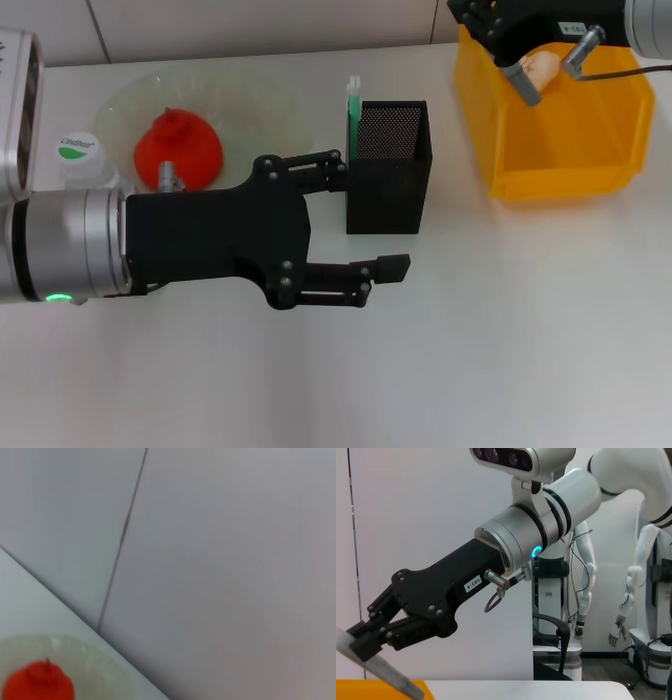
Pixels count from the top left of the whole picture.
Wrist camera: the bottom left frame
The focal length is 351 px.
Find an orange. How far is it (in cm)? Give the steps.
Location: (38, 695)
Edge pixels: (2, 693), (73, 693)
Apparent size = 73 − 2 = 71 px
Actual size ≈ 8.3 cm
Distance from the camera = focal length × actual size ÷ apparent size = 351 × 8.3 ÷ 71 = 41.0 cm
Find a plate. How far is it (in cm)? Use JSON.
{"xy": [104, 686], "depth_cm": 49.0}
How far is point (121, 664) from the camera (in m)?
0.58
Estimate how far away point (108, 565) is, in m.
0.60
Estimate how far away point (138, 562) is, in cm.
55.5
